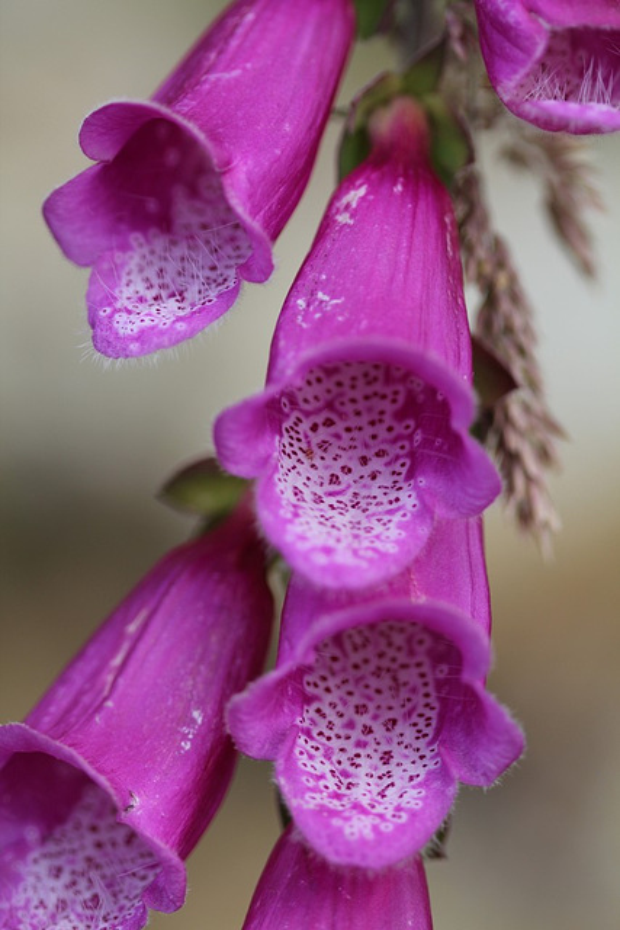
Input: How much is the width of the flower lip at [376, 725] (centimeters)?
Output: Probably around 2.3 cm.
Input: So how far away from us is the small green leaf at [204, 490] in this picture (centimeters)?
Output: The camera is 21.3 cm from the small green leaf at [204, 490].
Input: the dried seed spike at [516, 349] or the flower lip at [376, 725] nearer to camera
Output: Looks like the flower lip.
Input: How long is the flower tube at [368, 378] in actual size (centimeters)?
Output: That's around 4.3 cm.
